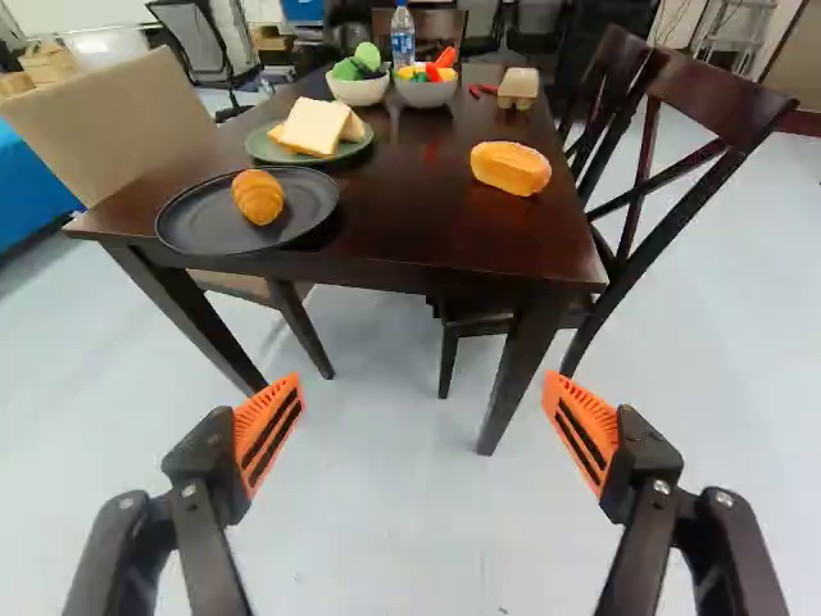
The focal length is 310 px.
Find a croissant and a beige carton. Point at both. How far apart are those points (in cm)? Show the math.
Croissant: at (258, 195), depth ≈ 42.4 cm
Beige carton: at (517, 89), depth ≈ 75.2 cm
Difference across the image ≈ 61.1 cm
Depth difference = 75.2 - 42.4 = 32.8 cm
Straight-line distance = sqrt(difference across the image^2 + depth difference^2) = sqrt(61.1^2 + 32.8^2) = 69.3 cm
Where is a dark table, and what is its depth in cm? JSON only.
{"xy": [411, 212], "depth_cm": 46.5}
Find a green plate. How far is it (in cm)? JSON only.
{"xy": [317, 158], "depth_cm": 57.4}
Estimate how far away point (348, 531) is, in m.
0.787
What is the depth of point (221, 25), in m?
3.411
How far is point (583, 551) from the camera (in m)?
0.754
